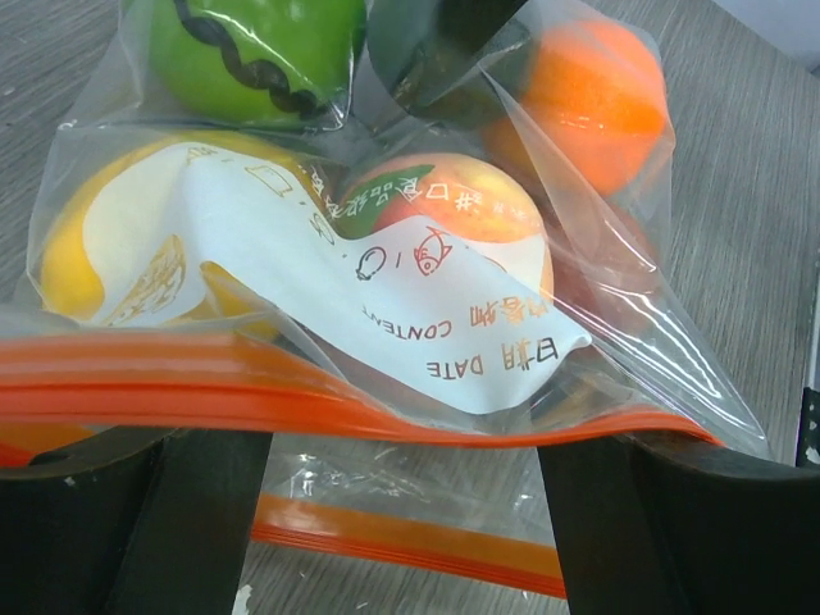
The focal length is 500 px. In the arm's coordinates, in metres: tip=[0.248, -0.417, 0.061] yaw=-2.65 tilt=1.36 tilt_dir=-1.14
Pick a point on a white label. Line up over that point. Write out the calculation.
White label: at (440, 310)
Where the gripper would land: (402, 366)
Error right in the image ≈ -0.005 m, ignoring height (the point only appears right of the landing spot because of the viewpoint)
Error up in the image ≈ -0.004 m
Image right, in the arm's axes = (cos(yaw), sin(yaw)) = (cos(-2.65), sin(-2.65)) = (-0.882, -0.472)
Image up, in the arm's axes = (-sin(yaw), cos(yaw)) = (0.472, -0.882)
Move = error right × image right + error up × image up = -0.005 × (-0.882, -0.472) + (-0.004) × (0.472, -0.882) = (0.003, 0.006) m
New position = tip + move = (0.248, -0.417) + (0.003, 0.006) = (0.251, -0.411) m
Distance to move = √(0.003² + 0.006²) = 0.007 m
Lined up to begin with (within 0.02 m)? 0.007 < 0.02, so yes
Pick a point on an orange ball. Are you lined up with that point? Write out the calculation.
Orange ball: at (596, 92)
Where the gripper would land: (402, 366)
Error right in the image ≈ 0.052 m
Error up in the image ≈ 0.085 m
Image right, in the arm's axes = (cos(yaw), sin(yaw)) = (cos(-2.65), sin(-2.65)) = (-0.882, -0.472)
Image up, in the arm's axes = (-sin(yaw), cos(yaw)) = (0.472, -0.882)
Move = error right × image right + error up × image up = 0.052 × (-0.882, -0.472) + 0.085 × (0.472, -0.882) = (-0.006, -0.100) m
New position = tip + move = (0.248, -0.417) + (-0.006, -0.100) = (0.242, -0.517) m
Distance to move = √((-0.006)² + (-0.100)²) = 0.100 m
Lined up (within 0.02 m)? 0.100 ≥ 0.02, so no
